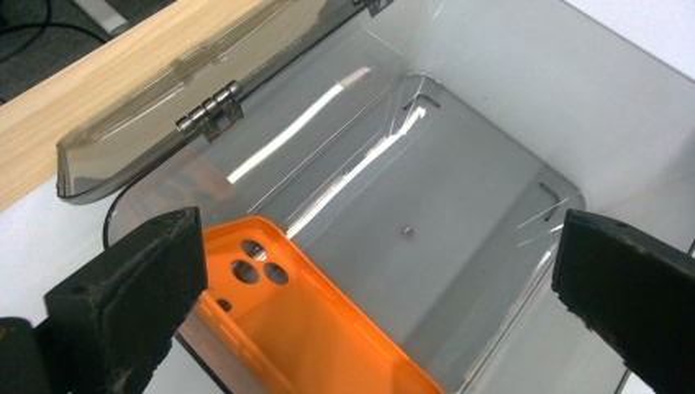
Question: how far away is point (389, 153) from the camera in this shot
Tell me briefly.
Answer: Somewhere near 0.253 m.

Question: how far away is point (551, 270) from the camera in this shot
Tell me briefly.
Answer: Somewhere near 0.231 m.

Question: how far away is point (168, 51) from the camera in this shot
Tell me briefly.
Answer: Somewhere near 0.296 m.

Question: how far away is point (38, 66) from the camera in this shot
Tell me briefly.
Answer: Somewhere near 1.071 m.

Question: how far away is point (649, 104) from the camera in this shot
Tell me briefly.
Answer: Somewhere near 0.182 m.

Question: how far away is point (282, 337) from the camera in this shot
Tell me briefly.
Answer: Somewhere near 0.193 m.

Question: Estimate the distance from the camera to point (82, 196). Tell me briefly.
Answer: About 0.135 m.

